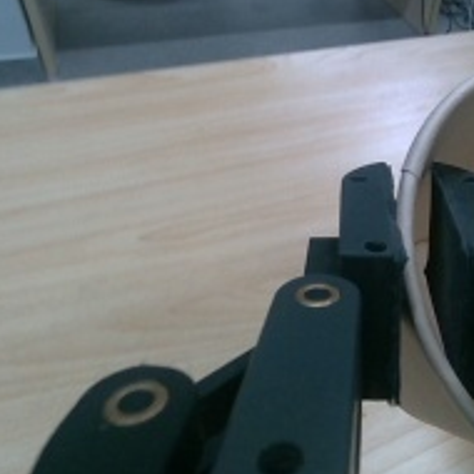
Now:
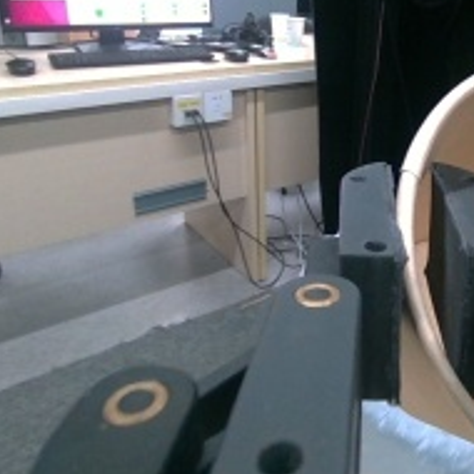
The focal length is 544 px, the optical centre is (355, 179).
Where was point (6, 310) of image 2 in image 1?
[201, 13]
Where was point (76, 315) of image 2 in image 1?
[260, 29]
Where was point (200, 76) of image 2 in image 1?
out of view
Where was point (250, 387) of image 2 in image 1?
on the gripper
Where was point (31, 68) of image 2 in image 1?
out of view
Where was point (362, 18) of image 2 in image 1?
out of view
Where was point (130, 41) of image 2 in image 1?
out of view
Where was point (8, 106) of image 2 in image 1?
out of view
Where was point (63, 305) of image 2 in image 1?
[249, 19]
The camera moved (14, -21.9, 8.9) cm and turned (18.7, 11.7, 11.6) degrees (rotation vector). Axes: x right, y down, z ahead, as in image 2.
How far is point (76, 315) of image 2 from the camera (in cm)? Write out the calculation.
In image 1: (260, 29)
Lens distortion: small
Without the rotation = (260, 29) rotated by (-18.7, -11.7, -11.6) degrees = (133, 240)
Disparity in y = 240 - 315 = -75 px
Pixels from centre = 240 - 179 = 61 px
Depth = (focal length * move down - pixels from centre * move ahead) / disparity = (544 * (-21.9) - 61 * 8.9) / (-75) = (-11913.6 - 542.9) / (-75) = -12456.5 / (-75) = 166.1 cm
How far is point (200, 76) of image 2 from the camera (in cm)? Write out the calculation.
In image 1: out of view, so can't triangulate
Depth by eye: about 147.5 cm
